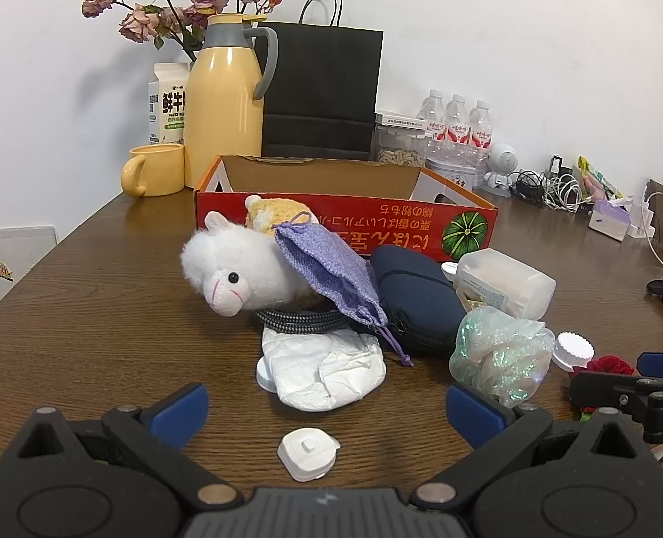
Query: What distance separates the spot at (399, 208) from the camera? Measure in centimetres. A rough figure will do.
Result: 37 cm
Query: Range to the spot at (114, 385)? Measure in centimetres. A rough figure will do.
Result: 20 cm
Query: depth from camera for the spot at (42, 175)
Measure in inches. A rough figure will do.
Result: 30 in
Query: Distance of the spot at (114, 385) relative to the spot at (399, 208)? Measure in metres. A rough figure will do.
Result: 0.30 m
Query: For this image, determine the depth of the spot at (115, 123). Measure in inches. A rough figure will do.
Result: 29 in
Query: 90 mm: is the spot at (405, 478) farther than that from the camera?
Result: yes
